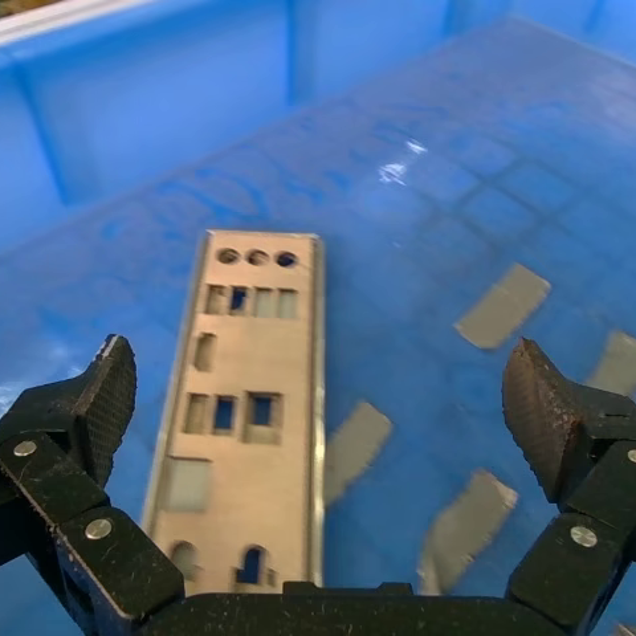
Q: Set the gripper width for the strip at pixel (506,305): how wide is it? A rough figure will do. Tell me briefly.
A: About 17 mm.
Q: Say the depth of the strip at pixel (506,305). A rough figure will do. Tell me briefly.
A: 214 mm.
